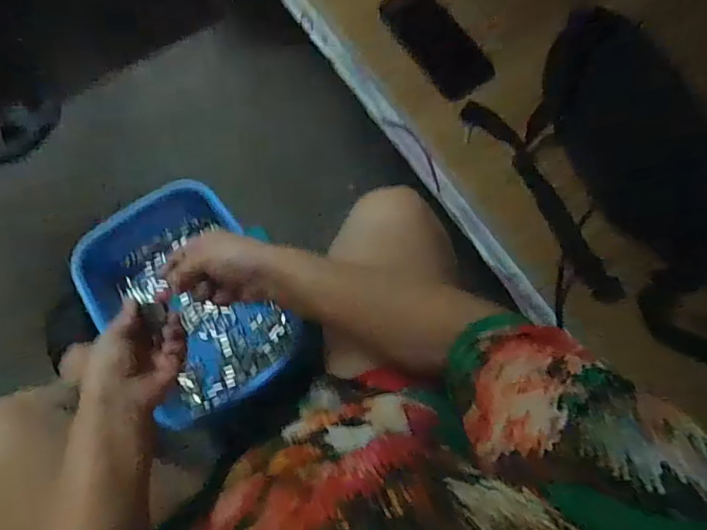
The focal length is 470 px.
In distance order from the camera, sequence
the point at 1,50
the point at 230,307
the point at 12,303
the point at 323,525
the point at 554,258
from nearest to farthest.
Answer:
the point at 323,525 → the point at 554,258 → the point at 230,307 → the point at 1,50 → the point at 12,303

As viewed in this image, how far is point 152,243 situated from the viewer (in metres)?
0.665

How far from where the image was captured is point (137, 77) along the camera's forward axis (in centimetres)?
109.2

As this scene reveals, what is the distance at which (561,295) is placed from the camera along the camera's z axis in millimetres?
514

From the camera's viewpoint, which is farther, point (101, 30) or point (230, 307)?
point (101, 30)

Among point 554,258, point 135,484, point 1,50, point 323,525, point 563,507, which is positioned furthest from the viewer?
point 1,50

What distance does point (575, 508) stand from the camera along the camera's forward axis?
224mm

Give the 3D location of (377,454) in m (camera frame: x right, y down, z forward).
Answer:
(0.016, 0.132, 0.328)

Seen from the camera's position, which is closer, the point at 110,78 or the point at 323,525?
the point at 323,525

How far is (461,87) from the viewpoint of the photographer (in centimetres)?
62.1

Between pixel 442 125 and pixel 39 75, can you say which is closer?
pixel 442 125

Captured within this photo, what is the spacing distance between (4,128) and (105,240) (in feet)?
2.232

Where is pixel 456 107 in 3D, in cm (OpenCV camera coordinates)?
(12.9, -19.8, 59.3)

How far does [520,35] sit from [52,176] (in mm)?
1069

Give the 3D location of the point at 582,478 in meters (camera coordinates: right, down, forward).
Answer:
(0.115, 0.107, 0.237)

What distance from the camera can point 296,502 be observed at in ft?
1.079

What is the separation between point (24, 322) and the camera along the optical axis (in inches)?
45.08

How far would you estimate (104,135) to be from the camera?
1.125 metres

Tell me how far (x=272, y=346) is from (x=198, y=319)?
0.352 feet

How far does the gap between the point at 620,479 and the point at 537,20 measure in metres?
0.545

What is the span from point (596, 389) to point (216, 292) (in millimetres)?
349

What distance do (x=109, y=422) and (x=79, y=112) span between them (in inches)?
37.45

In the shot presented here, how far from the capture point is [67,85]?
1062 millimetres
